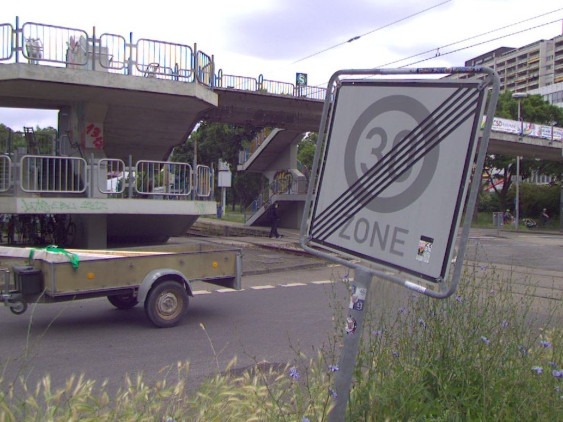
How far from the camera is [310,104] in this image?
2553cm

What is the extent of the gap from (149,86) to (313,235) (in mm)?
11068

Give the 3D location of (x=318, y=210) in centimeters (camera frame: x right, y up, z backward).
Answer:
(18, 0, -273)

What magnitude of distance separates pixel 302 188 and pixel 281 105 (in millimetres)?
22305

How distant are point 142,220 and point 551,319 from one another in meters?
11.5

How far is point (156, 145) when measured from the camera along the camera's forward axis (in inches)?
717

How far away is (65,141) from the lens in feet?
58.7

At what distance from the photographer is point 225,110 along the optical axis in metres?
24.6

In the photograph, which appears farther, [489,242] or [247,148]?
[247,148]

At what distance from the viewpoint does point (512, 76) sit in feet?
7.13

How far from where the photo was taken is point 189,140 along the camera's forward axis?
56259 millimetres

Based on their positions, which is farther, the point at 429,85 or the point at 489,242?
the point at 489,242

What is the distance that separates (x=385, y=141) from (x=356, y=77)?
0.36 metres

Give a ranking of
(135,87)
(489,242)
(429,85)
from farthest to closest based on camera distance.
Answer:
(489,242)
(135,87)
(429,85)

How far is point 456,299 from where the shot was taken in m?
8.58

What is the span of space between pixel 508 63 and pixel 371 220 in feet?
2.72

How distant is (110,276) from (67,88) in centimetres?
817

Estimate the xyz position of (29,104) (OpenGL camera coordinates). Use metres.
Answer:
(-10.41, 4.25, -21.51)

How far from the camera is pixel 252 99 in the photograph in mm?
23906

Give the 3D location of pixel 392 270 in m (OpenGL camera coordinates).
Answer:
(2.52, -1.31, -12.49)

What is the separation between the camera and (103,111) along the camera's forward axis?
14.9m

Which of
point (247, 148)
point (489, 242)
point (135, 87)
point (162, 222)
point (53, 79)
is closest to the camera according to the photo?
point (53, 79)

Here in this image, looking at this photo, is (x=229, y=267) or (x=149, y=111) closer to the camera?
(x=229, y=267)
